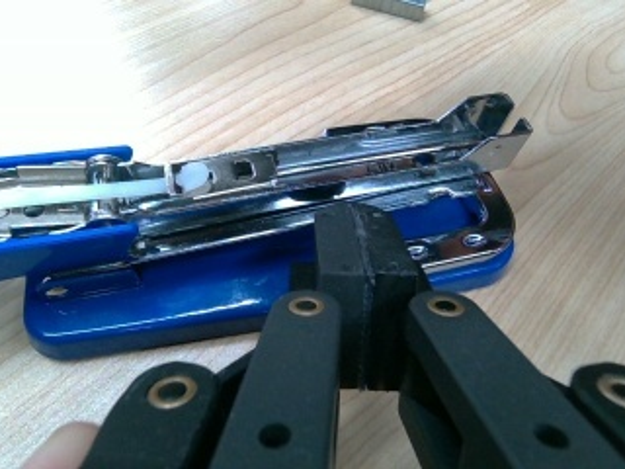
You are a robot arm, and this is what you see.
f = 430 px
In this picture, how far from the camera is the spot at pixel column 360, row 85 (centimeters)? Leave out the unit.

17.5

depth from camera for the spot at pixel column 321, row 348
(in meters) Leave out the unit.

0.060

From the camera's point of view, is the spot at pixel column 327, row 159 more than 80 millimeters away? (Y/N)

Y

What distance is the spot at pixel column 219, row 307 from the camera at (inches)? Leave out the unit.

4.0

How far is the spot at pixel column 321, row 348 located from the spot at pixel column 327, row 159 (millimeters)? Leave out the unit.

58

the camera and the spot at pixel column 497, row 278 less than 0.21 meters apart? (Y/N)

Y

